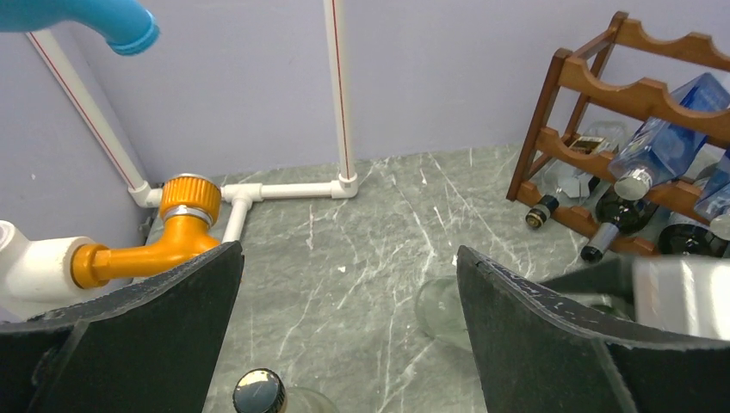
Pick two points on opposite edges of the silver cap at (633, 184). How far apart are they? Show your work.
Real span ≈ 3.2 cm
Edge pixels: (624, 175), (644, 195)
Apparent span = √((644 − 624)² + (195 − 175)²) = 28 px
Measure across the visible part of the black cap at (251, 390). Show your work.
Real span ≈ 2.9 cm
Edge pixels: (233, 390), (284, 390)
Apparent span = 284 − 233 = 51 px
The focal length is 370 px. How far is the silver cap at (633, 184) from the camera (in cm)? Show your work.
Depth = focal length × real span ÷ apparent span = 370 × 3.2 ÷ 28 = 42.3 cm
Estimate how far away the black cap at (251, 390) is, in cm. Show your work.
Depth = focal length × real span ÷ apparent span = 370 × 2.9 ÷ 51 = 21.0 cm
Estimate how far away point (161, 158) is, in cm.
72.2
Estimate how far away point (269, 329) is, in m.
0.512
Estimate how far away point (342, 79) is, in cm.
52.2
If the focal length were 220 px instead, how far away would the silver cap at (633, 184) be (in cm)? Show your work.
Depth = focal length × real span ÷ apparent span = 220 × 3.2 ÷ 28 = 25.1 cm
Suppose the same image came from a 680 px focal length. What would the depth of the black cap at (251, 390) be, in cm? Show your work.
Depth = focal length × real span ÷ apparent span = 680 × 2.9 ÷ 51 = 38.7 cm
